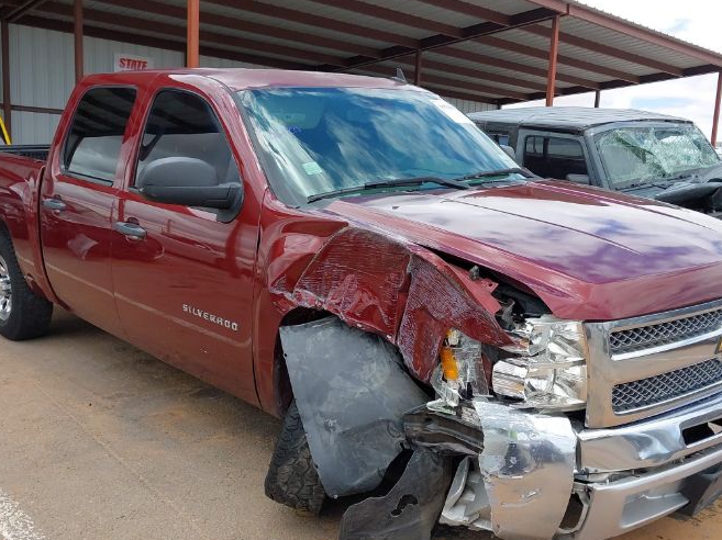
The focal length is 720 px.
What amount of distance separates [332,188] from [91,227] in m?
1.66

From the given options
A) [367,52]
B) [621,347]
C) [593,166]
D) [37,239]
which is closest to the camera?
[621,347]

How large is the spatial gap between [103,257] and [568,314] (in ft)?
8.94

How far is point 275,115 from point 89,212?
1.37 meters

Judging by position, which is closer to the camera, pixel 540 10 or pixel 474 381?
pixel 474 381

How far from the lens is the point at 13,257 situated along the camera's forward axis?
17.0 feet

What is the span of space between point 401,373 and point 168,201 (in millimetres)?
1260

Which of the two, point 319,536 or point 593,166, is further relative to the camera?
point 593,166

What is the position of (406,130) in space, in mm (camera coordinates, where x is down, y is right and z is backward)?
(-707, 228, -3643)

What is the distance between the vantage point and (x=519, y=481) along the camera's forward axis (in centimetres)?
210

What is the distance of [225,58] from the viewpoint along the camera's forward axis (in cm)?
1942

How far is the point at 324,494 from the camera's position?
2.73 meters

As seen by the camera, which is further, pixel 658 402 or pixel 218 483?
pixel 218 483

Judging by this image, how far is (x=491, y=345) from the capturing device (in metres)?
2.18

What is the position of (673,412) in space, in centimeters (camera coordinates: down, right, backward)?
(46, 102, -232)

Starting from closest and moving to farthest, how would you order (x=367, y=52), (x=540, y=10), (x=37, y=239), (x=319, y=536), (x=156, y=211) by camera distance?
(x=319, y=536)
(x=156, y=211)
(x=37, y=239)
(x=540, y=10)
(x=367, y=52)

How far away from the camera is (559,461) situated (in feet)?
6.78

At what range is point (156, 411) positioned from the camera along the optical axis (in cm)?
411

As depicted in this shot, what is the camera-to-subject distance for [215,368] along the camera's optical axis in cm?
332

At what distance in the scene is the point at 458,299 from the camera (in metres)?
2.18

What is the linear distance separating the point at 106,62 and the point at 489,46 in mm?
9397

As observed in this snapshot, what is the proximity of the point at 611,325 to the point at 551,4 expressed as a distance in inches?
486

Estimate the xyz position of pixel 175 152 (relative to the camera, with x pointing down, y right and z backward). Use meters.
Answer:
(-0.60, -0.95, -3.70)
